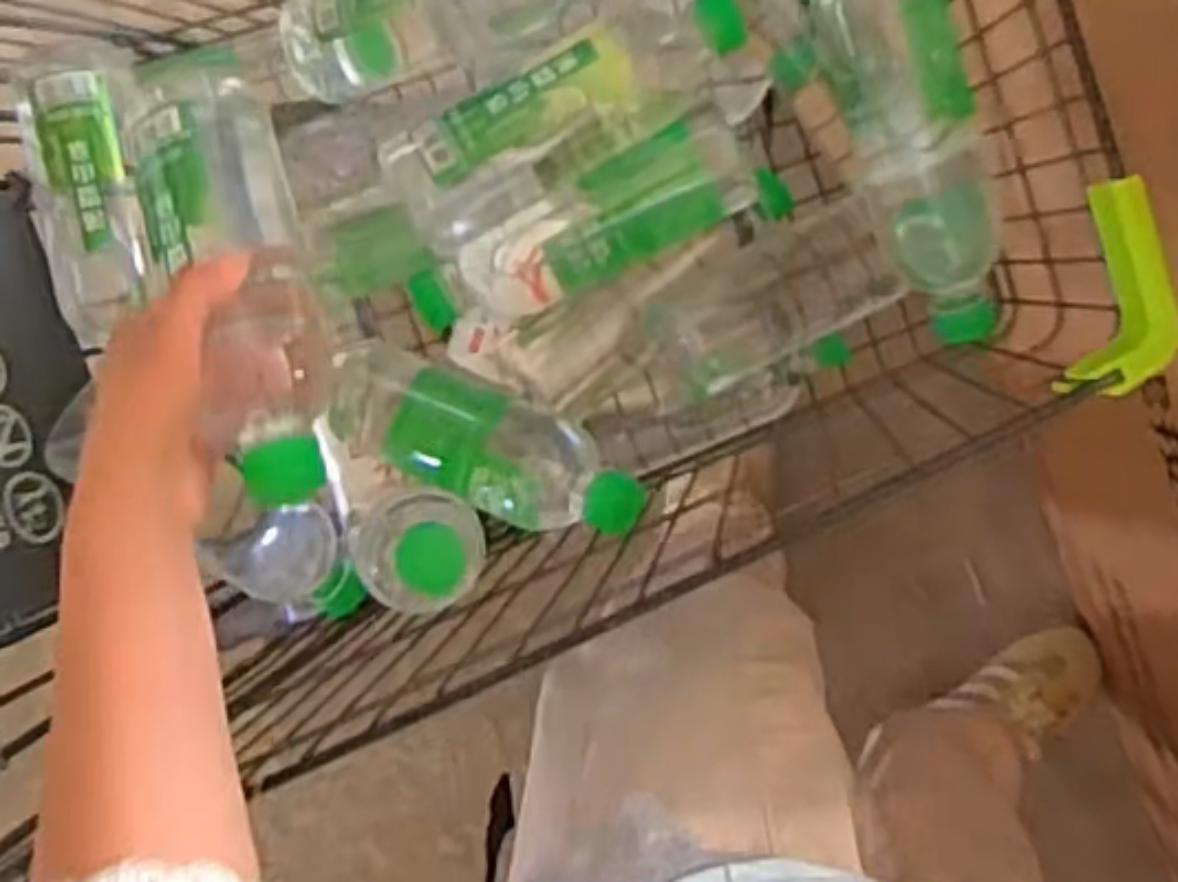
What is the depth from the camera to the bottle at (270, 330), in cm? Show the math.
Opposite edges: (169, 73), (268, 505)
Real span across the line of sight ≈ 19.2 cm
Span in pixels = √((268 − 169)² + (505 − 73)²) = 443 px
Focal length ≈ 1290 px
Depth = focal length × real span / span in pixels = 1290 × 19.2 / 443 = 55.9 cm
